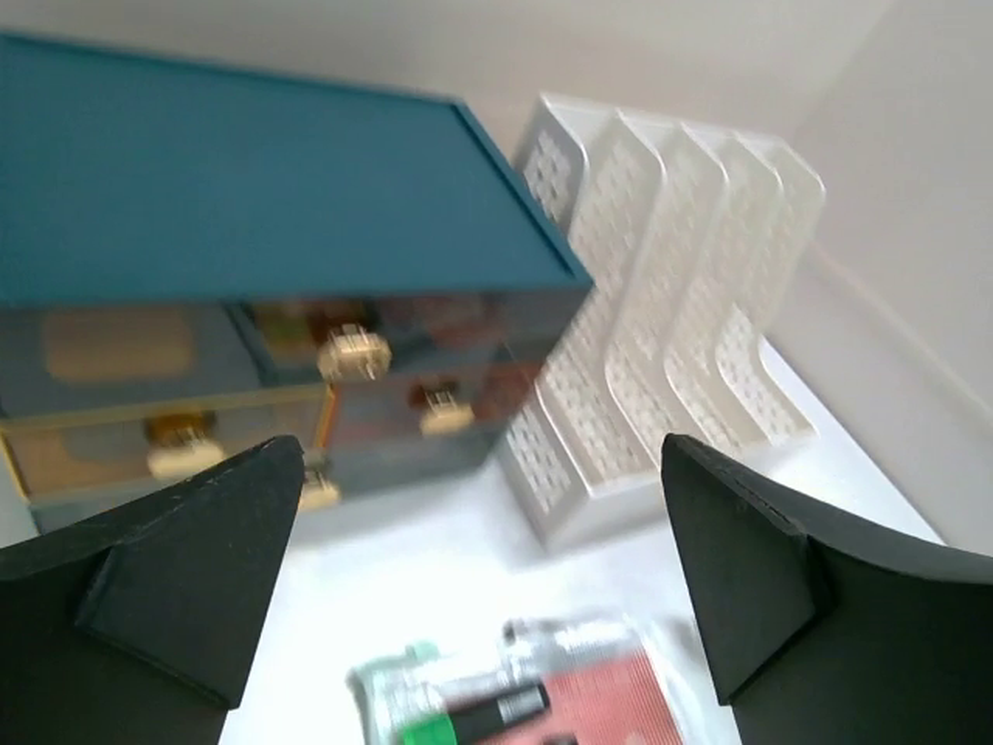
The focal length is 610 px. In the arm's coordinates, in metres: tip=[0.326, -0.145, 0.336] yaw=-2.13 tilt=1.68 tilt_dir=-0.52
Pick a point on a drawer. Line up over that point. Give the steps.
Drawer: at (59, 457)
Where the gripper would land: (387, 615)
Offset right in the image ≈ -0.165 m
Offset up in the image ≈ 0.102 m
Image right, in the arm's axes = (cos(yaw), sin(yaw)) = (cos(-2.13), sin(-2.13)) = (-0.531, -0.848)
Image up, in the arm's axes = (-sin(yaw), cos(yaw)) = (0.848, -0.531)
Move = offset right × image right + offset up × image up = -0.165 × (-0.531, -0.848) + 0.102 × (0.848, -0.531) = (0.174, 0.086) m
Goal = tip + move = (0.326, -0.145) + (0.174, 0.086) = (0.500, -0.059) m
Distance to move = √(0.174² + 0.086²) = 0.194 m
Lined up to begin with (within 0.02 m)? 0.194 ≥ 0.02, so no
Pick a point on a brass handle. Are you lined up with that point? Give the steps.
Brass handle: at (352, 353)
Where the gripper would land: (387, 615)
Offset right in the image ≈ -0.034 m
Offset up in the image ≈ 0.152 m
Image right, in the arm's axes = (cos(yaw), sin(yaw)) = (cos(-2.13), sin(-2.13)) = (-0.531, -0.848)
Image up, in the arm's axes = (-sin(yaw), cos(yaw)) = (0.848, -0.531)
Move = offset right × image right + offset up × image up = -0.034 × (-0.531, -0.848) + 0.152 × (0.848, -0.531) = (0.147, -0.052) m
Goal = tip + move = (0.326, -0.145) + (0.147, -0.052) = (0.473, -0.197) m
Distance to move = √(0.147² + (-0.052)²) = 0.156 m
Lined up (within 0.02 m)? 0.156 ≥ 0.02, so no
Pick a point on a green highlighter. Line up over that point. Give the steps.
Green highlighter: at (481, 720)
Where the gripper would land: (387, 615)
Offset right in the image ≈ 0.105 m
Offset up in the image ≈ 0.032 m, ignoring height (the point only appears below the landing spot because of the viewpoint)
Image right, in the arm's axes = (cos(yaw), sin(yaw)) = (cos(-2.13), sin(-2.13)) = (-0.531, -0.848)
Image up, in the arm's axes = (-sin(yaw), cos(yaw)) = (0.848, -0.531)
Move = offset right × image right + offset up × image up = 0.105 × (-0.531, -0.848) + 0.032 × (0.848, -0.531) = (-0.029, -0.106) m
Goal = tip + move = (0.326, -0.145) + (-0.029, -0.106) = (0.297, -0.251) m
Distance to move = √((-0.029)² + (-0.106)²) = 0.110 m
Lined up to begin with (within 0.02 m)? 0.110 ≥ 0.02, so no
